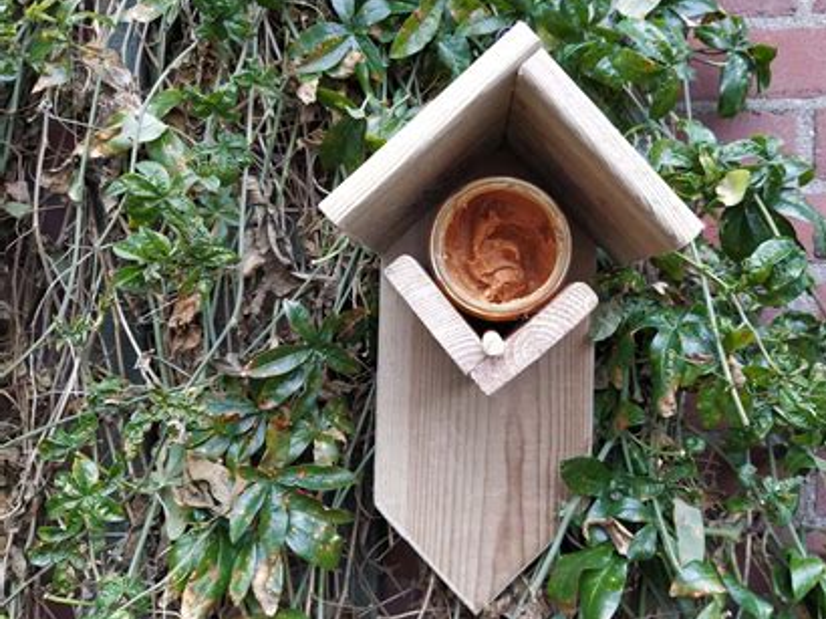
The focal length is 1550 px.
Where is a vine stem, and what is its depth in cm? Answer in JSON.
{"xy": [720, 341], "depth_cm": 95.7}
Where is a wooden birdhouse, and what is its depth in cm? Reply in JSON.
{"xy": [494, 303], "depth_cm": 93.4}
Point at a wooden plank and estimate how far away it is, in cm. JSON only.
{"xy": [476, 436], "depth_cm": 98.9}
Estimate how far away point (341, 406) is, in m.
1.012
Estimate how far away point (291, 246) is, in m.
1.038
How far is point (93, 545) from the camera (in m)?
1.014
